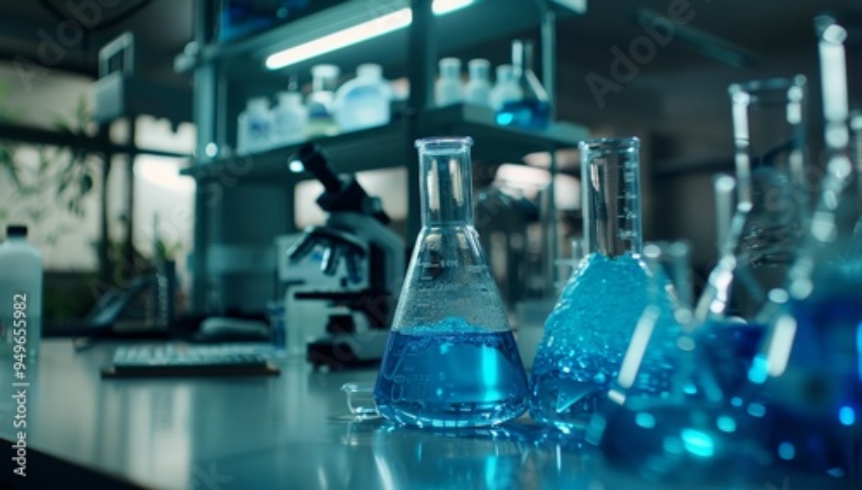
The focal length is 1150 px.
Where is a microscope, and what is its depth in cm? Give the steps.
Location: (343, 273)
Edges: (321, 149), (345, 366)
Apparent span = sqrt((345 - 321)^2 + (366 - 149)^2) = 218 px
Physical span: about 37.1 cm
Distance from the camera = focal length * physical span / apparent span = 1150 * 37.1 / 218 = 195.7 cm
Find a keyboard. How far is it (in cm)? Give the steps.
Location: (188, 361)
Edges: (102, 370), (271, 363)
Apparent span = sqrt((271 - 102)^2 + (370 - 363)^2) = 169 px
Physical span: about 26.6 cm
Distance from the camera = focal length * physical span / apparent span = 1150 * 26.6 / 169 = 181.0 cm
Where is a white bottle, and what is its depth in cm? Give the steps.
Location: (323, 100)
Edges: (316, 137), (326, 64)
Apparent span = sqrt((326 - 316)^2 + (137 - 64)^2) = 74 px
Physical span: about 15.6 cm
Distance from the camera = focal length * physical span / apparent span = 1150 * 15.6 / 74 = 242.4 cm
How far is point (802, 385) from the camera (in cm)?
108.9
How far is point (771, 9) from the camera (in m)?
2.62
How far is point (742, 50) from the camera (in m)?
2.74
